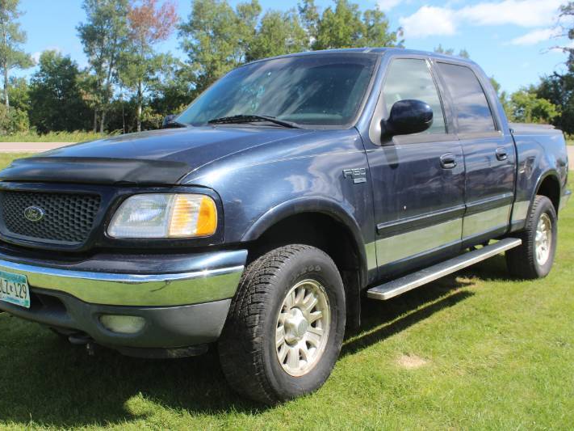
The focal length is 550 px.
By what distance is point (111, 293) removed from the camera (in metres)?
2.35

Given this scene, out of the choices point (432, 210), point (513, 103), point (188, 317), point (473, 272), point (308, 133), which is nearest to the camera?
point (188, 317)

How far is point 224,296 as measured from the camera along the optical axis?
2474 millimetres

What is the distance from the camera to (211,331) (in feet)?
8.16

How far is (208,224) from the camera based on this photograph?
96.1 inches

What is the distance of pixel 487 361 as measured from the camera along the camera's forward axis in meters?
3.46

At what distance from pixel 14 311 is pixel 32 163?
2.53 ft

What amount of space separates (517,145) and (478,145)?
31.6 inches

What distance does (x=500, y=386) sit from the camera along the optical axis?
310cm

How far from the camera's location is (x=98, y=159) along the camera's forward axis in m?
2.67

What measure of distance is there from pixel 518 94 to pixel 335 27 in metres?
23.3

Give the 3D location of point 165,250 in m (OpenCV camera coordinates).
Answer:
(-0.54, 0.15, 2.44)

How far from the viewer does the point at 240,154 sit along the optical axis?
105 inches

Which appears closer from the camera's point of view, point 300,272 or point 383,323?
point 300,272

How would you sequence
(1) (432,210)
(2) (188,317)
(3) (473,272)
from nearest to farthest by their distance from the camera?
(2) (188,317) → (1) (432,210) → (3) (473,272)

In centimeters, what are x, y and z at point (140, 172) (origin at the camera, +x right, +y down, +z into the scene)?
(-66, -19, 248)

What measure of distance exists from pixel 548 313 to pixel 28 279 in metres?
3.78

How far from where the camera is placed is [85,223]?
2.53m

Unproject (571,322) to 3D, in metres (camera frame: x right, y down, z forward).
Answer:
(2.13, 0.80, 4.16)

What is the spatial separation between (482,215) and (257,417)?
259 cm

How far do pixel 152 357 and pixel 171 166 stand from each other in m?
0.87

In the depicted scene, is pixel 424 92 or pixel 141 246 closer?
pixel 141 246
